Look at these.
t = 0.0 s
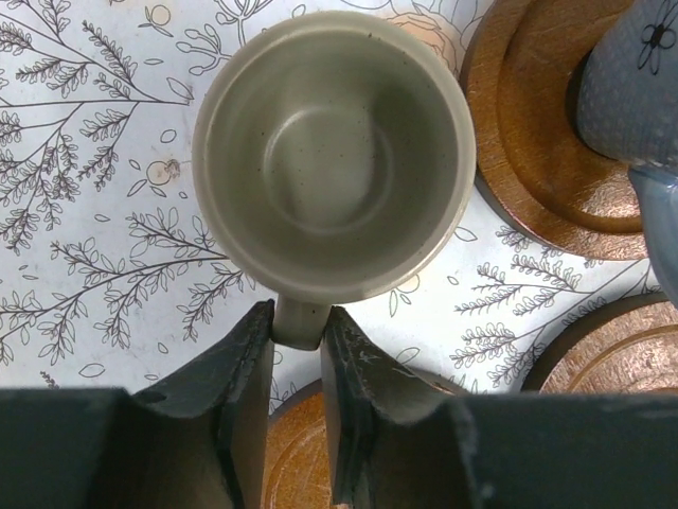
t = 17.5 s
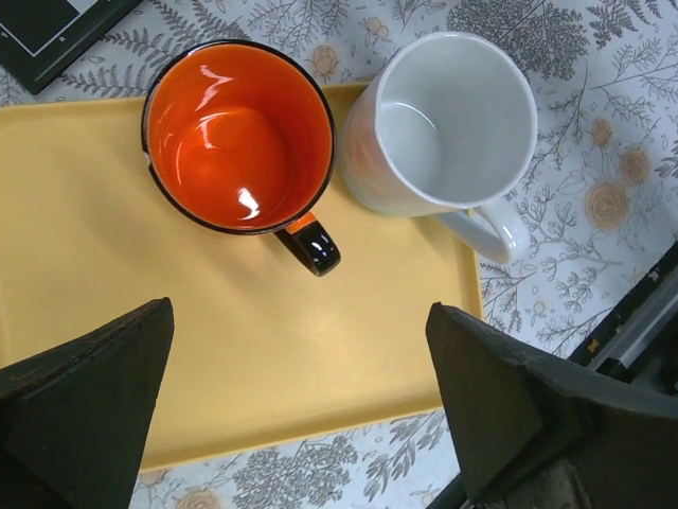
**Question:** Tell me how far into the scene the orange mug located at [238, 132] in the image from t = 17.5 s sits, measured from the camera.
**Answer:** Approximately 27.9 cm

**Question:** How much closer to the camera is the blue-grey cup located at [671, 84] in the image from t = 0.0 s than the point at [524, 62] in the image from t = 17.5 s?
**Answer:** 24.1 cm

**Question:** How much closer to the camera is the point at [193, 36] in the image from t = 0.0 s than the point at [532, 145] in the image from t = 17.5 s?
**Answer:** 8.1 cm

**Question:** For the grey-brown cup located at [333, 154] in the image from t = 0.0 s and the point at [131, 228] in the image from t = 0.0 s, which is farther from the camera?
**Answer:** The point at [131, 228] in the image from t = 0.0 s

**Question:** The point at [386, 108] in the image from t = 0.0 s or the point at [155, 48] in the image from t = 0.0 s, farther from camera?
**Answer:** The point at [155, 48] in the image from t = 0.0 s

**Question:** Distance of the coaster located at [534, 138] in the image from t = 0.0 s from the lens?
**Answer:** Approximately 15.9 cm

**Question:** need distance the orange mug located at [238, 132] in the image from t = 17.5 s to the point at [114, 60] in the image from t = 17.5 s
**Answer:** Approximately 8.7 cm

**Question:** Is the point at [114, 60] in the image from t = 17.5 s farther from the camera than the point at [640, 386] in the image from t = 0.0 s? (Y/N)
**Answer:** Y

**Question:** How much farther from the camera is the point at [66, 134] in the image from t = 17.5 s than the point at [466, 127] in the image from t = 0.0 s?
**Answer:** 15.2 cm

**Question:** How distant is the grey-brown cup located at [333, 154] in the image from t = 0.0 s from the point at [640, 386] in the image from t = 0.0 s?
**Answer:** Approximately 14.1 cm

